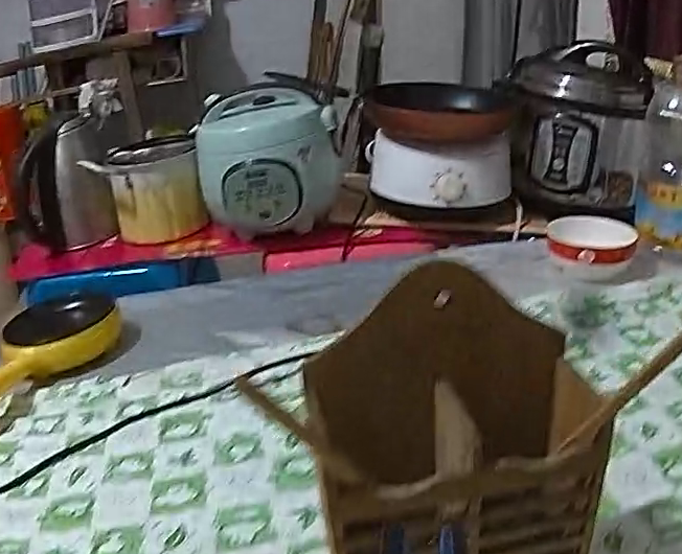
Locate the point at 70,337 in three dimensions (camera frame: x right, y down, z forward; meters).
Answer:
(-0.300, 0.057, 0.667)

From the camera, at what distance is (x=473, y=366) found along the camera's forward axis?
33.0 cm

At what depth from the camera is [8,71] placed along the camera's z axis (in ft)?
6.26

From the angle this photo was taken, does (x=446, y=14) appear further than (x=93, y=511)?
Yes

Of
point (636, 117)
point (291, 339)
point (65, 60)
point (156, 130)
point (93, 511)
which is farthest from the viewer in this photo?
point (156, 130)

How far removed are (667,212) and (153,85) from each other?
176.4 centimetres

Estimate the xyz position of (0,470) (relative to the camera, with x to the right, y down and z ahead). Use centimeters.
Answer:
(-30.9, 15.8, 49.9)

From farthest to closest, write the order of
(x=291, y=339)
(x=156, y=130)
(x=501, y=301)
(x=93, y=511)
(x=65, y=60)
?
(x=156, y=130), (x=65, y=60), (x=291, y=339), (x=93, y=511), (x=501, y=301)

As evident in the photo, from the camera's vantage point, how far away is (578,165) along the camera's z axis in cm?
95.1

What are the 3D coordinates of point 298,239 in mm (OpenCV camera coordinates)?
(-65, -57, 989)

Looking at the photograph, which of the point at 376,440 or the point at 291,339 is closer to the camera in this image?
the point at 376,440

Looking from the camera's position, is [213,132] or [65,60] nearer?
[213,132]

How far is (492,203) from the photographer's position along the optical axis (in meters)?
0.97

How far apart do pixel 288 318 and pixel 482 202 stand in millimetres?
379

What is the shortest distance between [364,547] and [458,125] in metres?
0.72

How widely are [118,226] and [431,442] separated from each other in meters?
0.86

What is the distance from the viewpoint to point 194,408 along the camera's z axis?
566 millimetres

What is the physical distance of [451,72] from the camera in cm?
231.4

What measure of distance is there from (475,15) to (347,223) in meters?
1.57

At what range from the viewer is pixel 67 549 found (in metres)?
0.40

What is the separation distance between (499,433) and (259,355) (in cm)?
35.6

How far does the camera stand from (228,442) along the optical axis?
0.51 meters

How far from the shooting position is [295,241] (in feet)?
3.24
